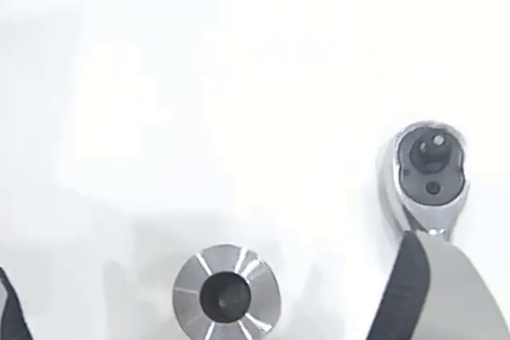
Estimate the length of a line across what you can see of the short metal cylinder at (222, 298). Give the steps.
Actual span ≈ 4.1 cm
Edge pixels: (173, 298), (280, 298)
Span in pixels = 280 - 173 = 107 px
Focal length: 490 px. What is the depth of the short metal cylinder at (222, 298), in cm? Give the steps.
Distance from the camera = focal length · actual span / span in pixels = 490 · 4.1 / 107 = 18.8 cm
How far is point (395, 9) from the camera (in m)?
0.231
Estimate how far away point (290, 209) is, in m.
0.229
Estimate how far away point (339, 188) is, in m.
0.226
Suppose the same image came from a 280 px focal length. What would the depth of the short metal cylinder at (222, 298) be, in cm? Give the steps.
Distance from the camera = focal length · actual span / span in pixels = 280 · 4.1 / 107 = 10.7 cm
